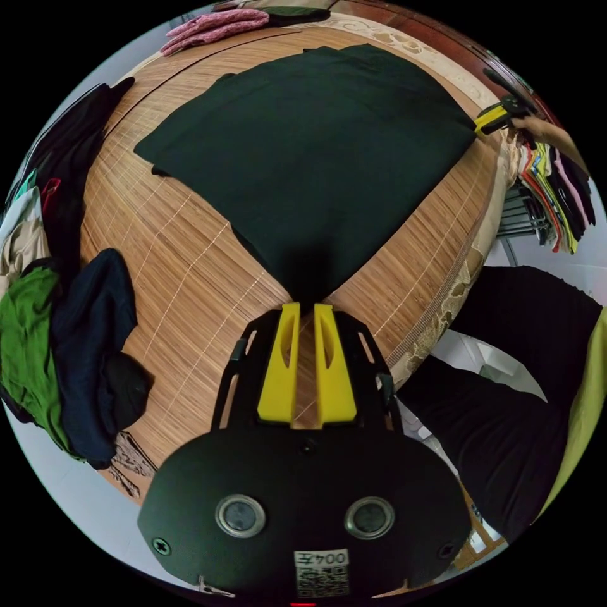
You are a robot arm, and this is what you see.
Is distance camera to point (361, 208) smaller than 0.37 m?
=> Yes
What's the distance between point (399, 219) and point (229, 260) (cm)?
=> Close to 20.0 cm.
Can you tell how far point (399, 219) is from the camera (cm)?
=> Around 17.9 cm.
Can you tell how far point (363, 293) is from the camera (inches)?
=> It's roughly 7.3 in from the lens.
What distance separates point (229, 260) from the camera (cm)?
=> That's 17.7 cm.
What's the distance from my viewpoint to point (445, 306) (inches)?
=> It's about 7.7 in away.
